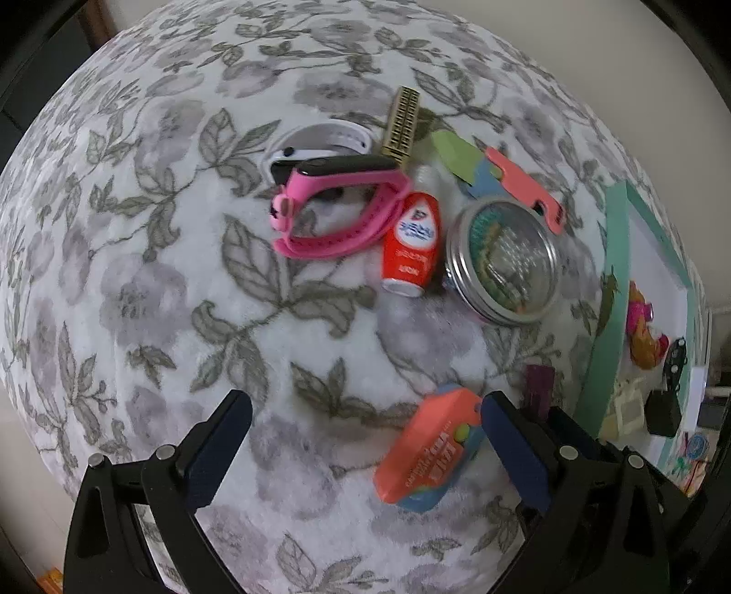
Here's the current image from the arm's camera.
Query: Would you say the surface at (587, 272) lies more than 10 centimetres from where the camera is? (Y/N)
Result: Y
Query: Now find how far the surface at (132, 377) is from the surface at (451, 322). A rough figure will do. Write numbers in words.
Result: Nineteen centimetres
Query: Can you see whether the surface at (521, 161) or the surface at (132, 377) is farther from the camera?
Result: The surface at (521, 161)
Query: Distance from the surface at (587, 272) to the surface at (521, 161)? A rough figure will do. Write numbers in words.
Result: Ten centimetres
Query: From where this photo was taken, how far away is the surface at (284, 373)? A rough figure will do. Write numbers in words.
Result: Thirteen centimetres
Query: Need depth of the surface at (326, 262) from the camera. A rough figure will do. Write numbers in words.
Result: Fourteen centimetres
Query: What depth does the camera see the surface at (314, 494) at? A rough figure will do. Write numbers in words.
Result: Thirteen centimetres
